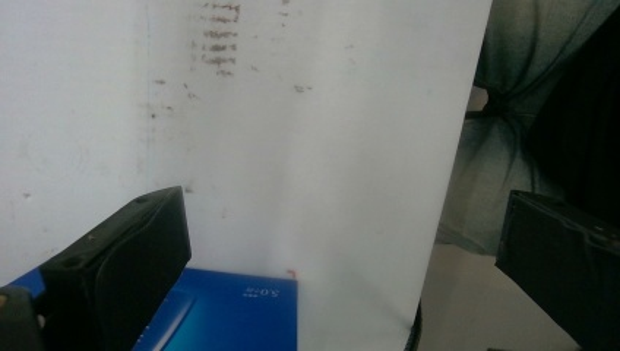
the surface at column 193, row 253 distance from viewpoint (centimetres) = 33
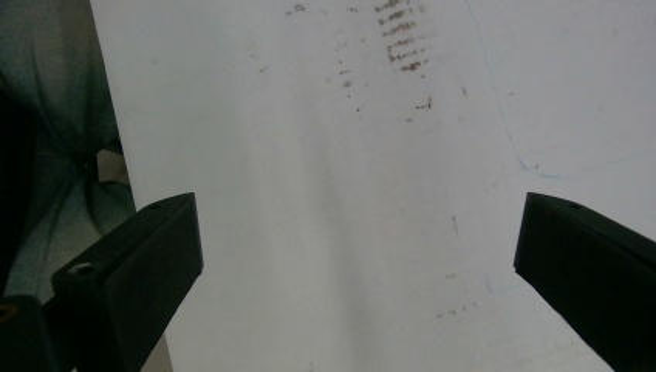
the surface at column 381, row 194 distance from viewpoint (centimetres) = 26
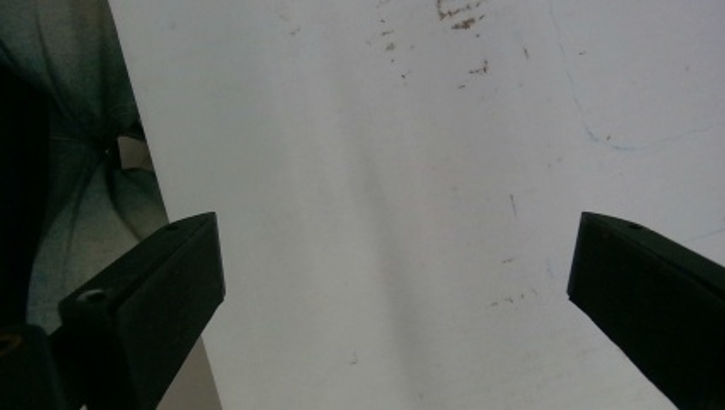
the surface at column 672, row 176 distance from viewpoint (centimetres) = 26
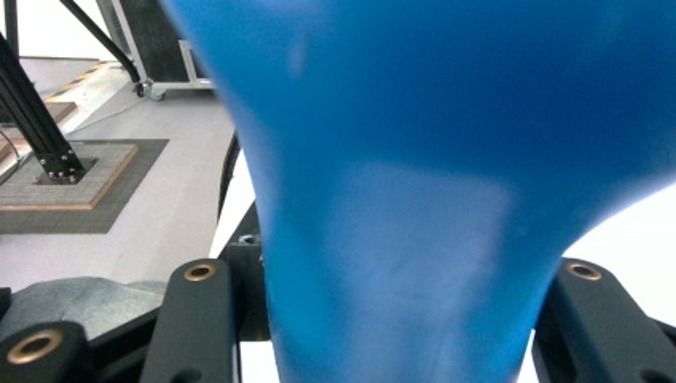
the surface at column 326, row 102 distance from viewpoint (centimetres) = 4
